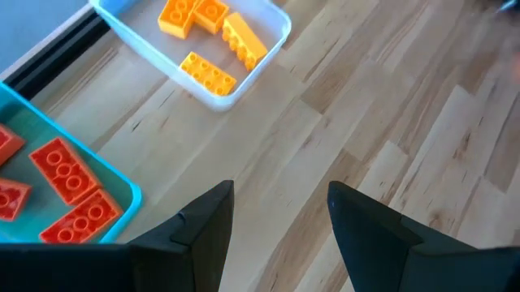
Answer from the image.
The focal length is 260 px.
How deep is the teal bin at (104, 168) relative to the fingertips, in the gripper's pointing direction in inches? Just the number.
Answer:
6.4
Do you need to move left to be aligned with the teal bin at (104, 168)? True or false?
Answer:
True
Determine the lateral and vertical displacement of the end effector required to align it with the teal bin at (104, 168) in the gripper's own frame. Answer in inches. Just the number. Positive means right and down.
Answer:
[-7.2, 2.5]
